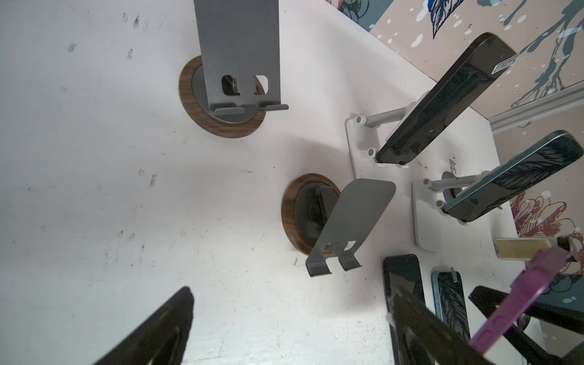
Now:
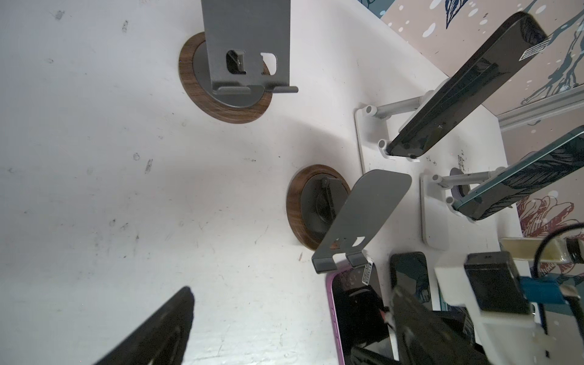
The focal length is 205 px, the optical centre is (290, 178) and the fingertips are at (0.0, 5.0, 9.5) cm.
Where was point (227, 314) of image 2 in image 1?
[226, 317]
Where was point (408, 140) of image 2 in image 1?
[399, 147]
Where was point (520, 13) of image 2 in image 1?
[487, 34]
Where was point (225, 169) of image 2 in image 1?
[223, 181]
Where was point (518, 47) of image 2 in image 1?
[489, 63]
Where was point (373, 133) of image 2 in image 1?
[363, 142]
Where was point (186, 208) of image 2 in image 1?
[187, 218]
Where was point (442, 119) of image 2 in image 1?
[429, 127]
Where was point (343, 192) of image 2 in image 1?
[335, 199]
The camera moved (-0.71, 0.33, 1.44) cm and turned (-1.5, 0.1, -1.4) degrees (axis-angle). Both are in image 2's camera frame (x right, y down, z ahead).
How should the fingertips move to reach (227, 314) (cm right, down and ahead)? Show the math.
In image 1: (226, 317)
Lens distortion: small
Corrected for the turn = (226, 317) rotated by (1.5, -0.1, 1.4) degrees = (223, 308)
Shift in y = 308 − 314 = -6 px, too small to triangulate
Estimated depth ≈ 17.0 cm
Right of the camera ≈ -5.3 cm
Down from the camera ≈ 10.6 cm
From the fingertips = (right, down, depth) − fingertips = (-5.3, 10.6, 17.0) − (0.0, 5.0, 9.5) = (-5.3, 5.6, 7.5) cm
Between the fingers? no
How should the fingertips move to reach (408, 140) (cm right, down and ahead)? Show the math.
In image 1: (399, 147)
Lens distortion: small
Corrected for the turn = (399, 147) rotated by (1.5, -0.1, 1.4) degrees = (400, 144)
Shift in x = 400 − 408 = -8 px, too small to triangulate
Estimated depth ≈ 24.1 cm
Right of the camera ≈ 13.9 cm
Down from the camera ≈ -4.2 cm
From the fingertips = (right, down, depth) − fingertips = (13.9, -4.2, 24.1) − (0.0, 5.0, 9.5) = (13.9, -9.2, 14.6) cm
Between the fingers? no
